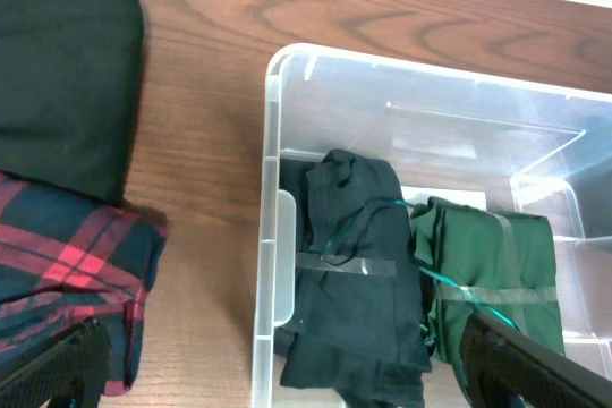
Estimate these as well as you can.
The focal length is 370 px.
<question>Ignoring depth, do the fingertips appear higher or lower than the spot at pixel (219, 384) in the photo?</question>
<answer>The fingertips are higher in the photo.</answer>
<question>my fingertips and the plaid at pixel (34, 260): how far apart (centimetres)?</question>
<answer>The fingertips are 23.2 centimetres from the plaid at pixel (34, 260).</answer>
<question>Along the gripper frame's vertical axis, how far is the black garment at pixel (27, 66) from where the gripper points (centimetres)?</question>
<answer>The up/down offset of the black garment at pixel (27, 66) from the tool axis, in the tool frame, is 4.3 centimetres up.</answer>
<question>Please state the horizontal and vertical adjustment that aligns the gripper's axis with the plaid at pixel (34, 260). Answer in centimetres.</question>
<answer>Aligning the claw with the plaid at pixel (34, 260) in gripper coordinates takes 17.0 centimetres left and 7.5 centimetres down.</answer>
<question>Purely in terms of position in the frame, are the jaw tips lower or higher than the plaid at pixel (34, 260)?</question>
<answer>In the frame, the jaw tips appear lower than the plaid at pixel (34, 260).</answer>
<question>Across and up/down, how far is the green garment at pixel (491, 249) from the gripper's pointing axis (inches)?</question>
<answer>The alignment correction needed for the green garment at pixel (491, 249) in the tool frame is 7.1 inches right and 3.9 inches down.</answer>
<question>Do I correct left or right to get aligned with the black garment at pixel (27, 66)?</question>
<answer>left</answer>
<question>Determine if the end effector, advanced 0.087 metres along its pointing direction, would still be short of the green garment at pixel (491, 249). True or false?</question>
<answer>True</answer>
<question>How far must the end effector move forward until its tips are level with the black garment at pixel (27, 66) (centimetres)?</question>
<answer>24.5 centimetres ahead.</answer>
